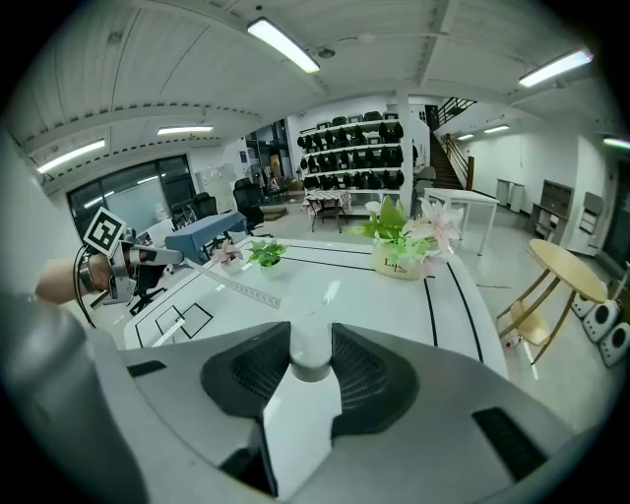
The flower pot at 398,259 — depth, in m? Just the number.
0.23

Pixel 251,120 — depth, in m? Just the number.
2.92

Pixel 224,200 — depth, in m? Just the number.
4.18

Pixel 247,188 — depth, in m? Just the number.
2.31

